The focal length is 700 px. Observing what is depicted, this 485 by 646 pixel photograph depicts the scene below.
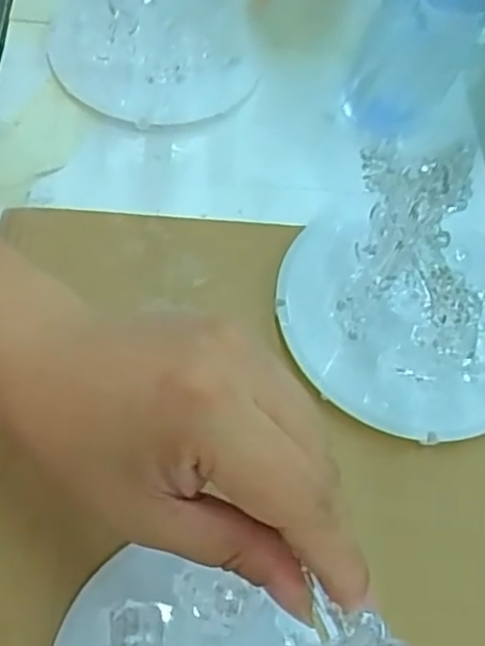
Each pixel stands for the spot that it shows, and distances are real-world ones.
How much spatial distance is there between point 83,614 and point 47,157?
0.24 m

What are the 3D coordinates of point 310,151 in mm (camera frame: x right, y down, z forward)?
(39, -101, 409)

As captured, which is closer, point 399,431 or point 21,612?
point 21,612

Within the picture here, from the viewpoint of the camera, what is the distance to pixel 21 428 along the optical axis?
0.21m

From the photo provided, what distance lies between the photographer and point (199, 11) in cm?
40.9

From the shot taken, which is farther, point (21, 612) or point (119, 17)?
point (119, 17)

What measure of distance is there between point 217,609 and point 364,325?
0.475ft

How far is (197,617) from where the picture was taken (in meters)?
0.27

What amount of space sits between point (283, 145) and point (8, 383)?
0.24 metres

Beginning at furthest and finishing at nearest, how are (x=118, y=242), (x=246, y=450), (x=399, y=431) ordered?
(x=118, y=242)
(x=399, y=431)
(x=246, y=450)

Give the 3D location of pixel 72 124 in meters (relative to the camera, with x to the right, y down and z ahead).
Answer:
(-0.099, -0.116, 0.391)

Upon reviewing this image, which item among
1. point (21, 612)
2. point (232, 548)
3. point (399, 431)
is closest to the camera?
point (232, 548)

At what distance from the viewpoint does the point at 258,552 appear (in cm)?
20.9

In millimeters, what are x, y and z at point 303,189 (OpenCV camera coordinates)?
(33, -75, 394)

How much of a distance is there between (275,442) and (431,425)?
6.33 inches

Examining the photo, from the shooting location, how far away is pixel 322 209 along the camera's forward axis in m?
0.39

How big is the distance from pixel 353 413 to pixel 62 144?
215mm

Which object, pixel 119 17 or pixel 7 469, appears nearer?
pixel 7 469

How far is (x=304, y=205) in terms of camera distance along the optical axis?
389mm

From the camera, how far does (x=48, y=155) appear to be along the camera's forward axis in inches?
14.98

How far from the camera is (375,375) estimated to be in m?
0.35

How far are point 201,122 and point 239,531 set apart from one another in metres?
0.26

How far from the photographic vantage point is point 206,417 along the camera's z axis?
0.18m
